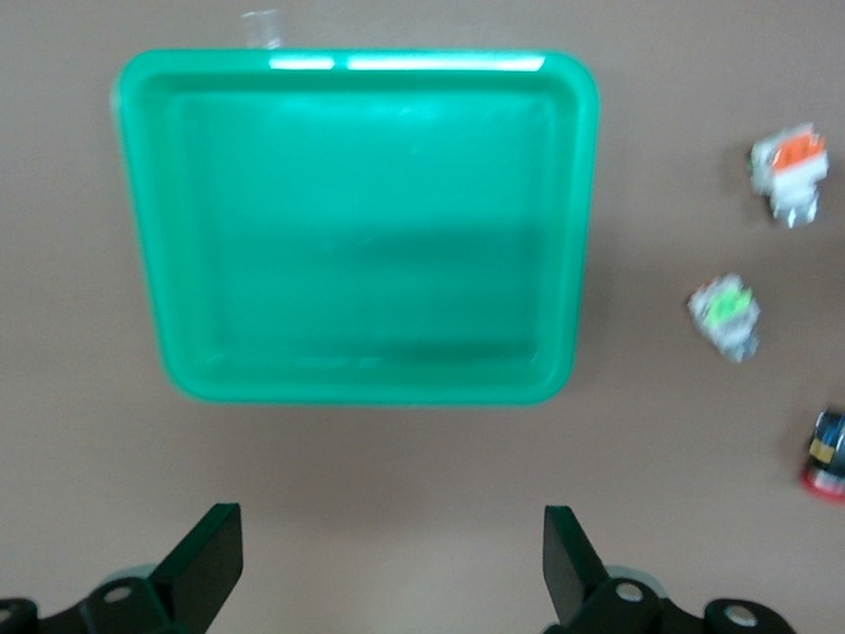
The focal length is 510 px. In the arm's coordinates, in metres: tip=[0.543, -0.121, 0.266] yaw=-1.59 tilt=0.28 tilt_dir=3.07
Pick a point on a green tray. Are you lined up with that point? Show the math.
Green tray: at (357, 385)
Going straight down, the gripper lands at: (418, 277)
Offset right in the picture ≈ -0.055 m
Offset up in the picture ≈ -0.091 m
Picture right, in the arm's axes = (cos(yaw), sin(yaw)) = (cos(-1.59), sin(-1.59)) = (-0.019, -1.000)
Picture up, in the arm's axes = (-sin(yaw), cos(yaw)) = (1.000, -0.019)
Move = offset right · picture right + offset up · picture up = -0.055 · (-0.019, -1.000) + (-0.091) · (1.000, -0.019) = (-0.090, 0.057) m
Target = tip + move = (0.543, -0.121) + (-0.090, 0.057) = (0.453, -0.064) m
Length of the move = √((-0.090)² + 0.057²) = 0.107 m
Lined up (within 0.02 m)? 0.107 ≥ 0.02, so no
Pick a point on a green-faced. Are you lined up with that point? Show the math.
Green-faced: at (722, 313)
Going straight down, the gripper lands at: (418, 277)
Offset right in the picture ≈ 0.250 m
Offset up in the picture ≈ -0.031 m
Picture right, in the arm's axes = (cos(yaw), sin(yaw)) = (cos(-1.59), sin(-1.59)) = (-0.019, -1.000)
Picture up, in the arm's axes = (-sin(yaw), cos(yaw)) = (1.000, -0.019)
Move = offset right · picture right + offset up · picture up = 0.250 · (-0.019, -1.000) + (-0.031) · (1.000, -0.019) = (-0.036, -0.249) m
Target = tip + move = (0.543, -0.121) + (-0.036, -0.249) = (0.507, -0.370) m
Length of the move = √((-0.036)² + (-0.249)²) = 0.252 m
Lined up (within 0.02 m)? 0.252 ≥ 0.02, so no
